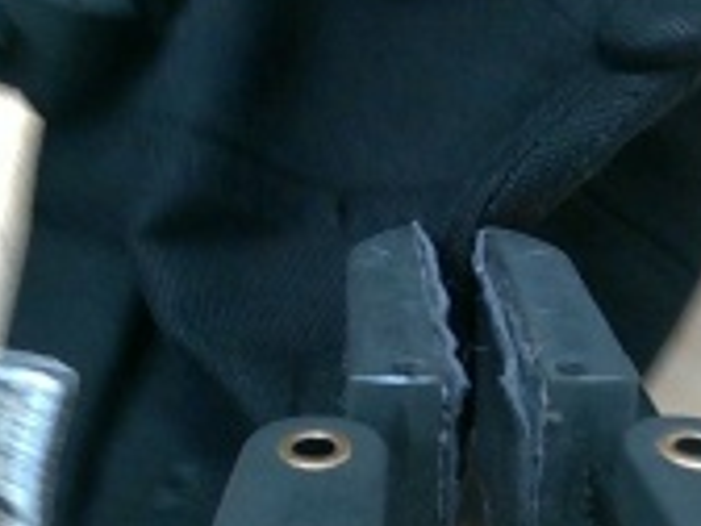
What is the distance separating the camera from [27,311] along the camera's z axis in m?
0.149

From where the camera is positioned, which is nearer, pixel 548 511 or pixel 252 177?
pixel 548 511

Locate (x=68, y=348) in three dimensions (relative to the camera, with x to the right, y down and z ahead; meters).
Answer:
(-0.043, 0.013, 0.141)

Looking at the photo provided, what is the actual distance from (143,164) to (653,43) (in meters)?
0.072

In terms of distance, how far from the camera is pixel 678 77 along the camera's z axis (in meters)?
0.104

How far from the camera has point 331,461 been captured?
68mm

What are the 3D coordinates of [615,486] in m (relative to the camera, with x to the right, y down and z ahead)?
(0.021, 0.017, 0.071)

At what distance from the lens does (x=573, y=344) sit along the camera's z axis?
0.260 ft

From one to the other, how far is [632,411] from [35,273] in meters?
0.105

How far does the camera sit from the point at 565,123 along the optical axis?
0.105 meters

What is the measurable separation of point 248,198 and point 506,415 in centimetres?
5.4

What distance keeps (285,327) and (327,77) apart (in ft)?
0.119

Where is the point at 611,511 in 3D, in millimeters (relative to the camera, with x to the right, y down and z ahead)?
(21, 20, 71)

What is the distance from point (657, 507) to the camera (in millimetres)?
63

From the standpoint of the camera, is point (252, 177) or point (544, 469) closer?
point (544, 469)

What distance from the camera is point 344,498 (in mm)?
64

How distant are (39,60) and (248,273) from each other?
0.047 meters

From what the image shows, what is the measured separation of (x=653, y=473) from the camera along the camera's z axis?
0.066 metres

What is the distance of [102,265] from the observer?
139 mm
